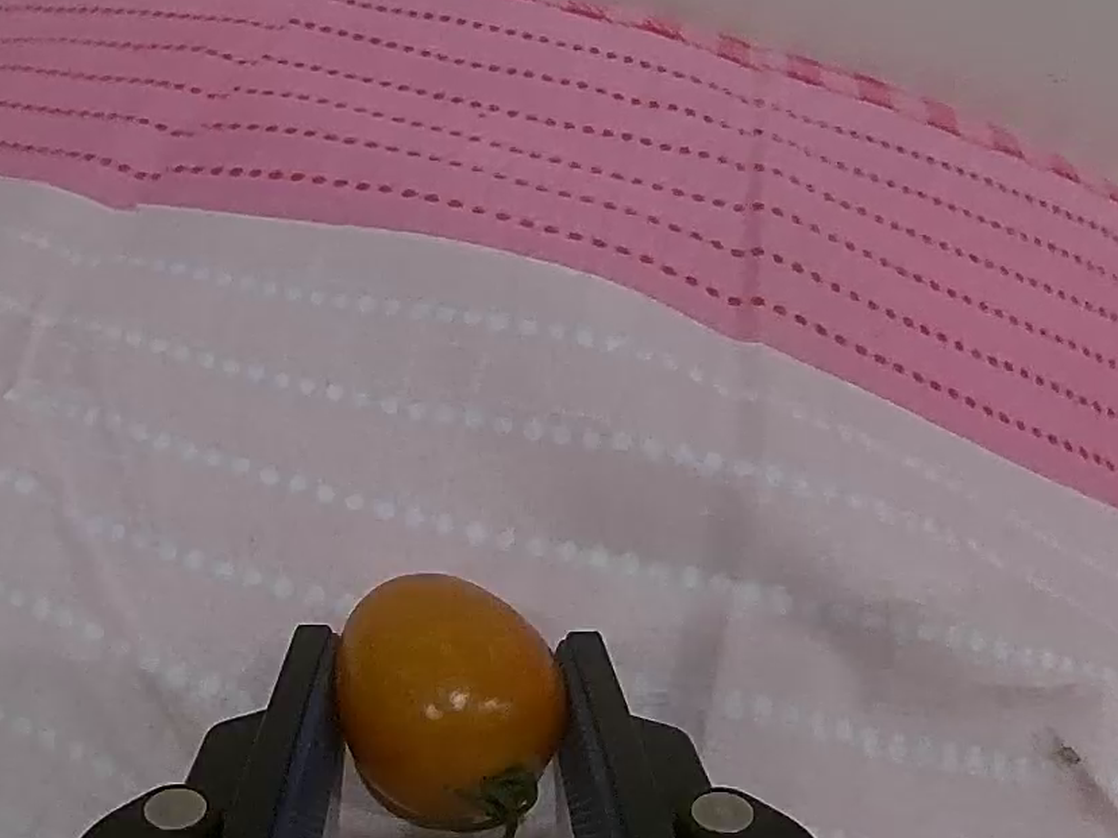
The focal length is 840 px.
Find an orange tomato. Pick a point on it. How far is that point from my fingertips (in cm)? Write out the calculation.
Where the fingertips would meet: pixel (453, 666), depth ≈ 12.9 cm
Orange tomato: pixel (451, 707), depth ≈ 9.4 cm
Forward = object depth − fingertip depth = 9.4 − 12.9 = -3.5 cm
Right of the fingertips ≈ 0.0 cm
Down from the fingertips ≈ -0.5 cm
Distance = √(forward² + right² + down²) = √((-3.5)² + 0.0² + (-0.5)²) = 3.5 cm
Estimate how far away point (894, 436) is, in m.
0.15
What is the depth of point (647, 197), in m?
0.19
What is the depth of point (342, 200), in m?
0.18
